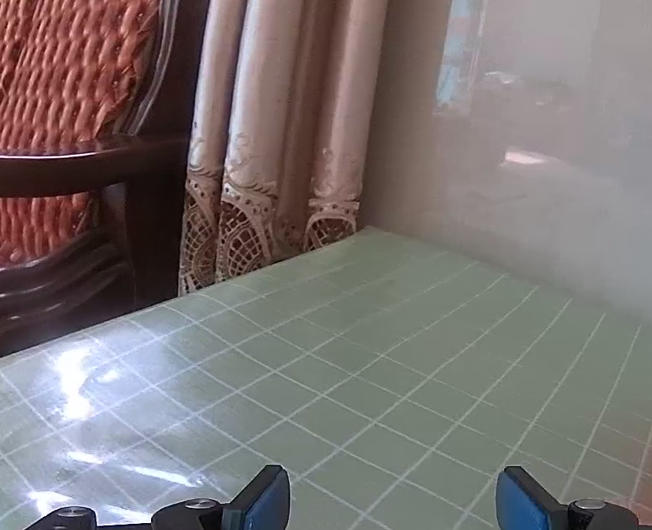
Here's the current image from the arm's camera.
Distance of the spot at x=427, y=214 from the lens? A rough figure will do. 27in
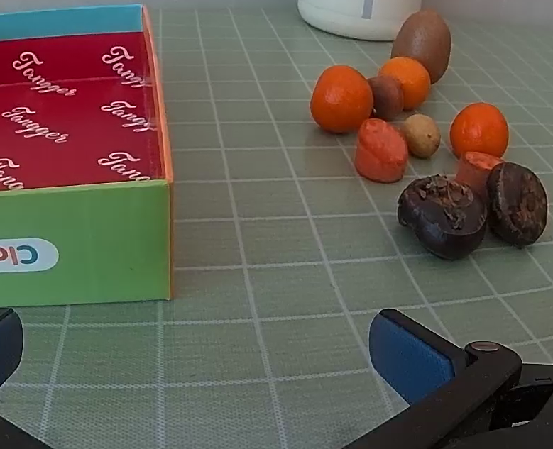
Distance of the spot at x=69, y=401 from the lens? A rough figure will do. 6in
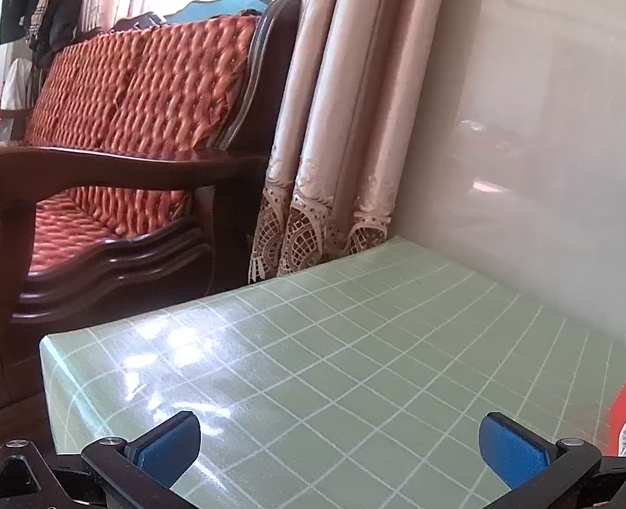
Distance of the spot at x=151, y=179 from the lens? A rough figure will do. 22in
